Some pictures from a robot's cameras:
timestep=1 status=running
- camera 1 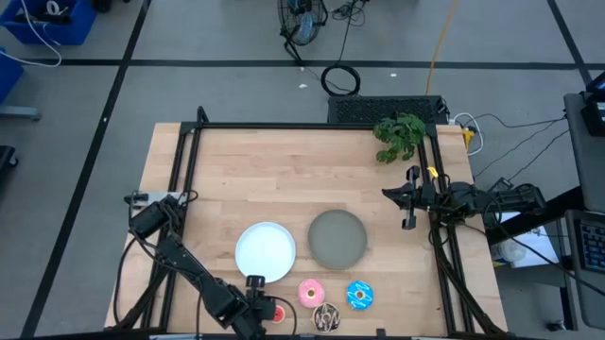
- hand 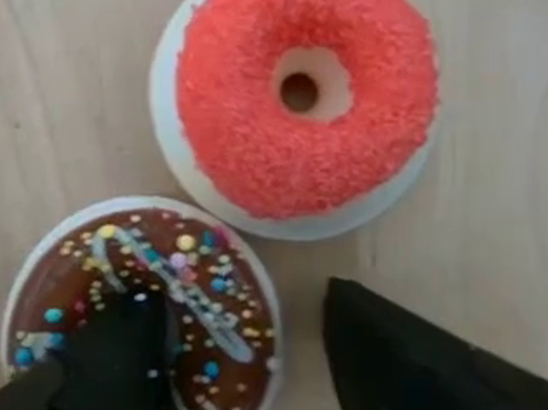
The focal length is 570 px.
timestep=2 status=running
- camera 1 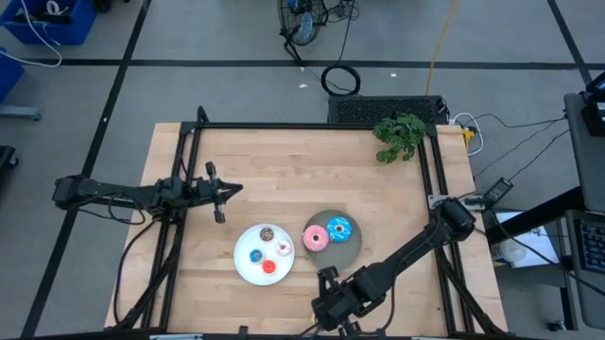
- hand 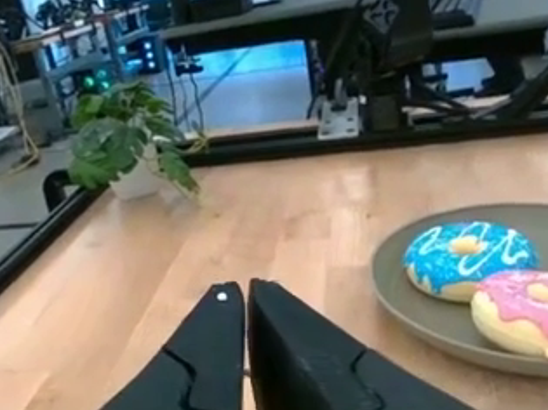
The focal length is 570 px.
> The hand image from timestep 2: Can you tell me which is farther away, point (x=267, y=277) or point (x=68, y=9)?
point (x=68, y=9)
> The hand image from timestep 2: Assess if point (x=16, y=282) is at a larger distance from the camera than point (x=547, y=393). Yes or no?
Yes
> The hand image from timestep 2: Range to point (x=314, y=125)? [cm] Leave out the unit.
79.5
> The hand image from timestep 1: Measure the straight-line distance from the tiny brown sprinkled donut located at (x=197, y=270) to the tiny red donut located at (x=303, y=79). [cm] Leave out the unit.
3.7
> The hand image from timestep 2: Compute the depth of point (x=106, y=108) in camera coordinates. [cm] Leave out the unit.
65.7
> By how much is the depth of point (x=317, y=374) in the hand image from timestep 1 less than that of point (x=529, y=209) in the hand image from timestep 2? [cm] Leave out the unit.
37.4
